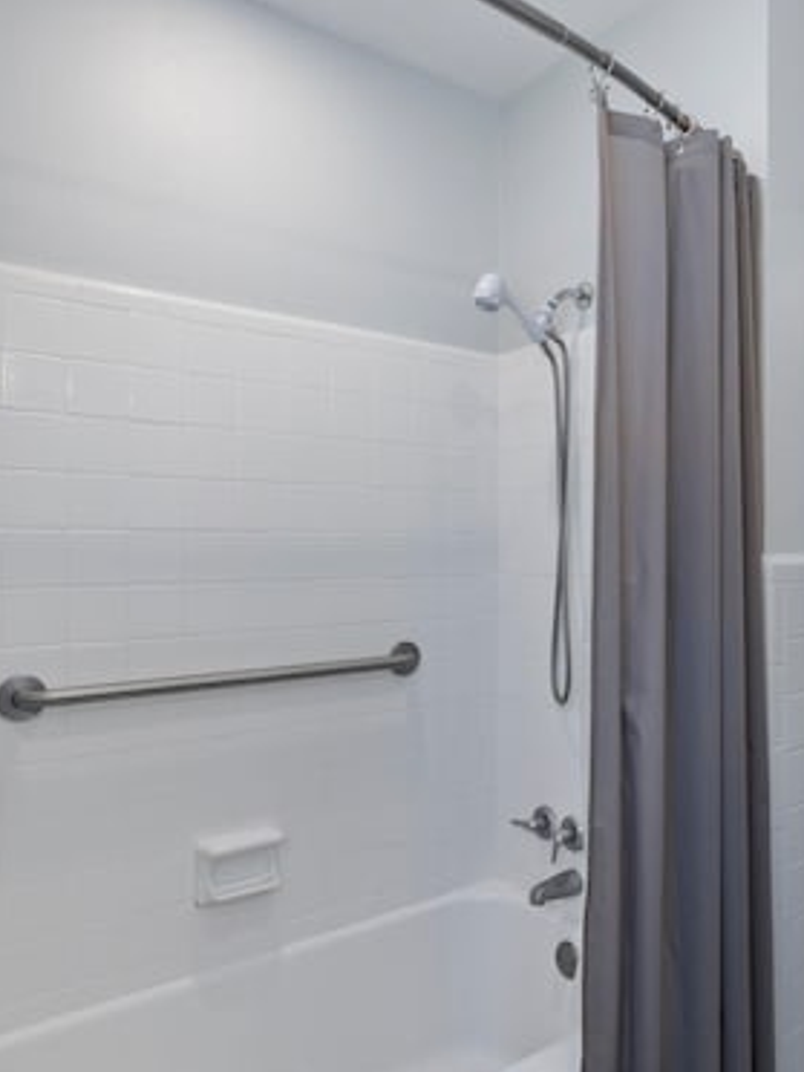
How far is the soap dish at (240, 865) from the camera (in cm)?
166.8
